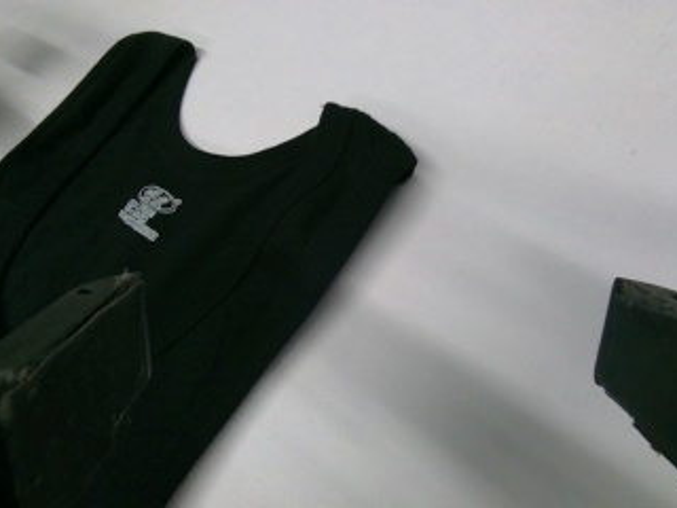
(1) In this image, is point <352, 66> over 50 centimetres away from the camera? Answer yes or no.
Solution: No.
